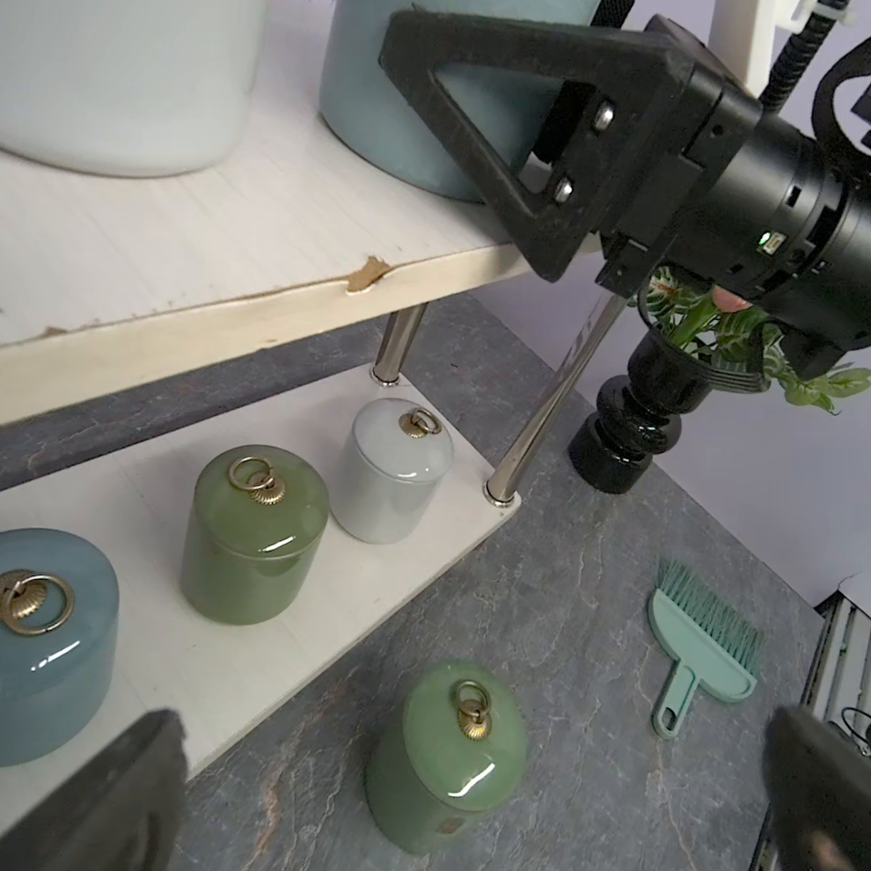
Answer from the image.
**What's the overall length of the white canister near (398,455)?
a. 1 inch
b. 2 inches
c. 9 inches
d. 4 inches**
d. 4 inches

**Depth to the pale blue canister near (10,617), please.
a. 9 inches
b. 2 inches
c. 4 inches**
a. 9 inches

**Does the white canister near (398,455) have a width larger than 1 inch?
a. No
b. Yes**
b. Yes

